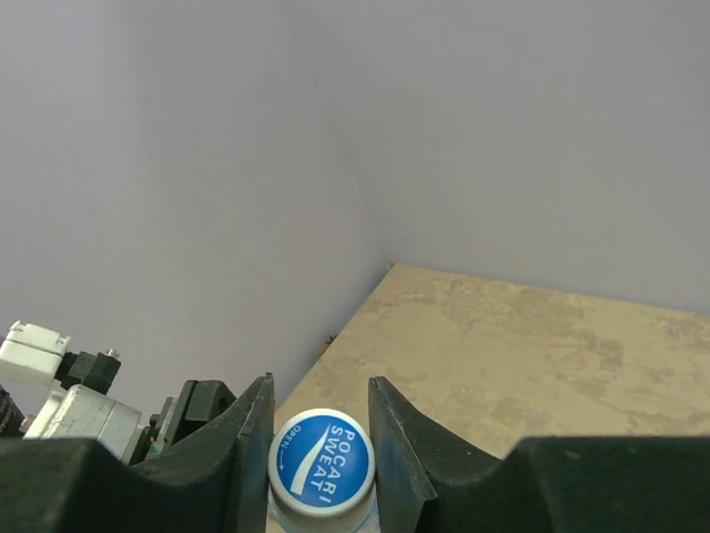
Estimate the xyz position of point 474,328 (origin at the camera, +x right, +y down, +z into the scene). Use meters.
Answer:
(0.192, 0.099, 0.787)

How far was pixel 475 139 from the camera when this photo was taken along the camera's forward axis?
0.697 metres

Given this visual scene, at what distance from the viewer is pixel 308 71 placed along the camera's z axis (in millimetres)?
787

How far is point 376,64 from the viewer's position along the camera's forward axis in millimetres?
709

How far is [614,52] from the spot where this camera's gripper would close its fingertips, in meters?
0.546

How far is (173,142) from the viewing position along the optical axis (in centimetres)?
64.0

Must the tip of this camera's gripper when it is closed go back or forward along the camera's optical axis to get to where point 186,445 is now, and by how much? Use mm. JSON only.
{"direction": "back", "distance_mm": 61}

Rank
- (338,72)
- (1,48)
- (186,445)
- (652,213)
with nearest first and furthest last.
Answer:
(186,445) < (1,48) < (652,213) < (338,72)

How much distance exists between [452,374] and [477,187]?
28.8 centimetres

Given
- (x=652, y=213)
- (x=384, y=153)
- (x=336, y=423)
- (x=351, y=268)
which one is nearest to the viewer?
(x=336, y=423)

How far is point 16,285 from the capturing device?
528 mm

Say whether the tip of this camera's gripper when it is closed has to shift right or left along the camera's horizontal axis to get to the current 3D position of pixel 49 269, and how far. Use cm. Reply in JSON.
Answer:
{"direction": "left", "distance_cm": 35.3}

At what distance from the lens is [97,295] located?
595 mm

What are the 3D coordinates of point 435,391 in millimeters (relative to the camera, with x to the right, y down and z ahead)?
(119, 185, 720)

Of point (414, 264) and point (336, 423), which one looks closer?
point (336, 423)

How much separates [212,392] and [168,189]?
50.2cm

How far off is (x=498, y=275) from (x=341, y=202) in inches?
12.09

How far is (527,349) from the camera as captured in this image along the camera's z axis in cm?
72.0

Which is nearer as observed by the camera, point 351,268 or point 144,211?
point 144,211

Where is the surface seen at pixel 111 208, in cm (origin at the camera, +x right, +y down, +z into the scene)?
(-30.8, -7.4, 59.2)

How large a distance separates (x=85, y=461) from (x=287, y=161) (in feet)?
2.550

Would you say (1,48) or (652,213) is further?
(652,213)

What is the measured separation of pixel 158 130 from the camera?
0.622 m

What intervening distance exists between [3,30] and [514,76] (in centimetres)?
57.9

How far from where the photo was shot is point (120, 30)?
1.868 feet

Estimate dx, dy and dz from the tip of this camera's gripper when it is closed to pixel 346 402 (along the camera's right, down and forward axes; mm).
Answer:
(-4, 178, 619)
